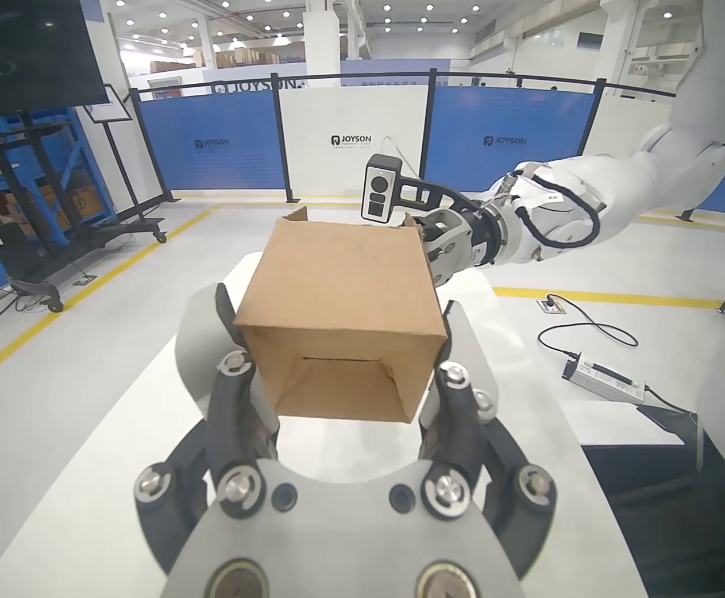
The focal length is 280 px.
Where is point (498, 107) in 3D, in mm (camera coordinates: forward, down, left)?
(2449, -1709, -1212)

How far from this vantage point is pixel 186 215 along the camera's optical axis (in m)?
2.704

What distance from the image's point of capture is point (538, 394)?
393mm

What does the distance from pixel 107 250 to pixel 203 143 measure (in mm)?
1493

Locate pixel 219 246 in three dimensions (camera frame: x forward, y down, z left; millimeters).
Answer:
(2133, -425, 1147)

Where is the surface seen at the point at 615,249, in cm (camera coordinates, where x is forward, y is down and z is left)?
(218.1, -39.8, -201.0)

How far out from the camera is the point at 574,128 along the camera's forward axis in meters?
2.499

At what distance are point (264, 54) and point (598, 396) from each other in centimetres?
519.5

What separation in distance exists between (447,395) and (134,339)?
5.489ft

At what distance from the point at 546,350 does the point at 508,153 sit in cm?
220.0

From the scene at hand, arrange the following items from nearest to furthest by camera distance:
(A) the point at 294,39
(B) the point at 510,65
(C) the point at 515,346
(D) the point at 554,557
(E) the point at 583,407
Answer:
(D) the point at 554,557, (C) the point at 515,346, (E) the point at 583,407, (A) the point at 294,39, (B) the point at 510,65

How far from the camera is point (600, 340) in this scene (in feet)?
4.454

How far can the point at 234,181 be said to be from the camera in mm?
2980

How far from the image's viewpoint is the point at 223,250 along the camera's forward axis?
2.069m

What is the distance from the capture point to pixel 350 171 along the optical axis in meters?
2.865

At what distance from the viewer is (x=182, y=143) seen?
2.762 meters

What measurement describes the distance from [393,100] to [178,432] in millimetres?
2958

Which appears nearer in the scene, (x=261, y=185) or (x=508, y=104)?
(x=508, y=104)

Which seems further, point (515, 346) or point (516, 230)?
point (515, 346)

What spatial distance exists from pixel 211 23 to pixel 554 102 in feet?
15.792

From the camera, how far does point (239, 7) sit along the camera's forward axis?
3.877 metres

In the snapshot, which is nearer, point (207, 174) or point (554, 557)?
point (554, 557)

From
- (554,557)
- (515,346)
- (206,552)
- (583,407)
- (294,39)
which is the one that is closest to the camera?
(206,552)
